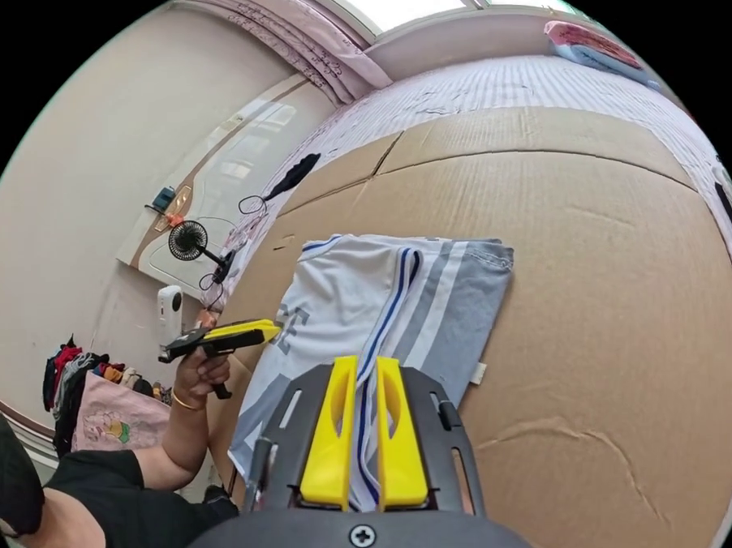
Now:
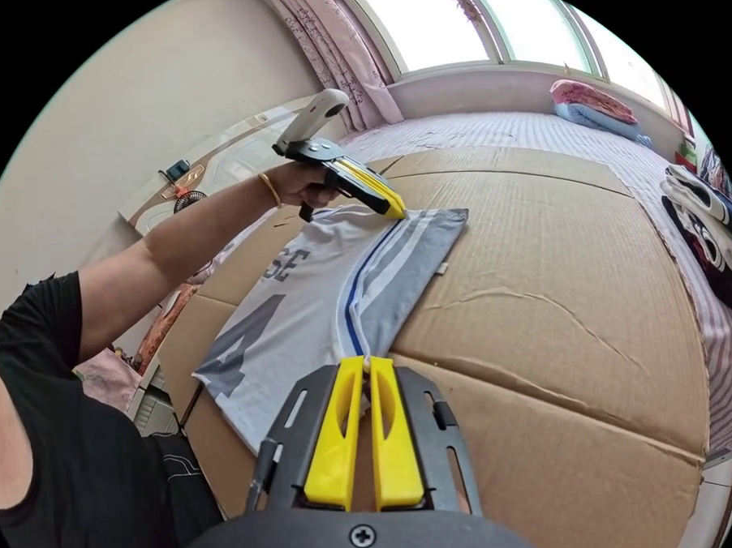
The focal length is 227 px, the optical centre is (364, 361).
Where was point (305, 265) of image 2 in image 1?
[307, 337]
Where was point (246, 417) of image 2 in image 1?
hidden
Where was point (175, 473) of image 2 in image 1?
hidden
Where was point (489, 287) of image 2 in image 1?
[539, 416]
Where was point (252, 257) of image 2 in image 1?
[257, 297]
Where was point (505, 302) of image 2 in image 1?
[554, 446]
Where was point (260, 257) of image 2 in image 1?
[263, 299]
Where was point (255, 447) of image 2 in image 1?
out of view
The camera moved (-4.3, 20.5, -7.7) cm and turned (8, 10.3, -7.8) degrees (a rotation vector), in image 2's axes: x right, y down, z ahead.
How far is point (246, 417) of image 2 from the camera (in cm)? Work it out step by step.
Same point in image 1: hidden, so can't triangulate
Depth by eye ≈ 33.4 cm
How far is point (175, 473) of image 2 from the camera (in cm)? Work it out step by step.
Same point in image 1: hidden, so can't triangulate
Depth by eye ≈ 34.1 cm
